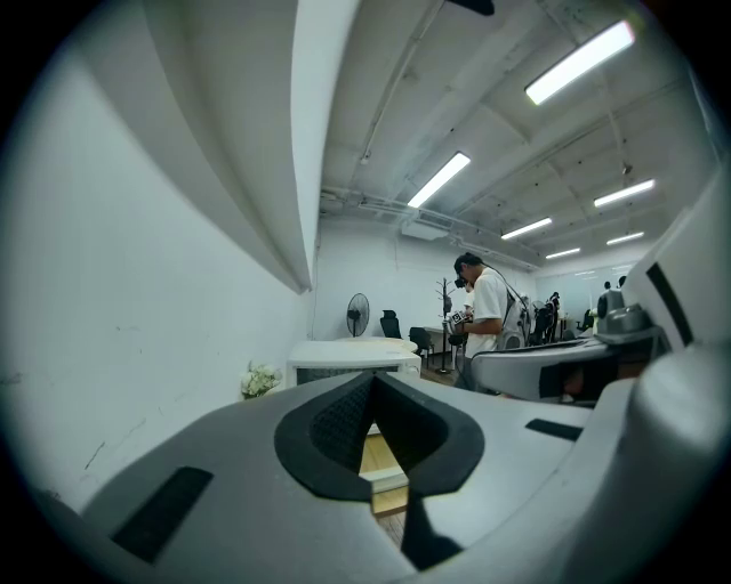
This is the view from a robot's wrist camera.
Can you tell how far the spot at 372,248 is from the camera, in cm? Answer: roughly 370 cm
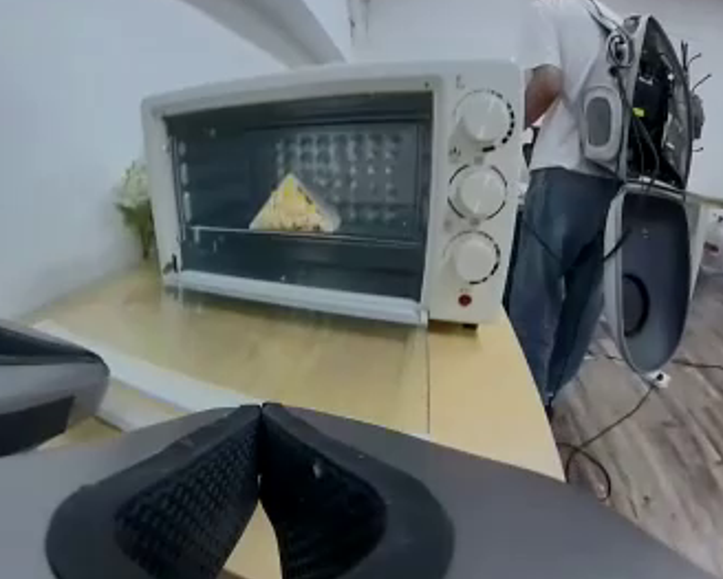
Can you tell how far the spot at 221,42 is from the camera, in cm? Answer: roughly 72 cm
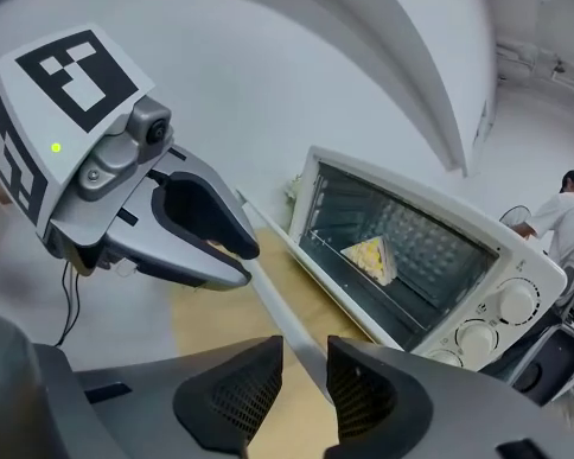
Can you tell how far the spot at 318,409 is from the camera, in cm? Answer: roughly 17 cm
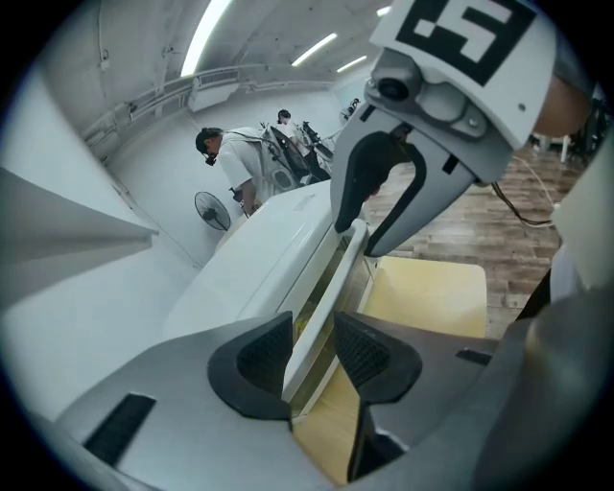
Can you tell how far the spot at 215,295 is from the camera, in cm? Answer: roughly 17 cm
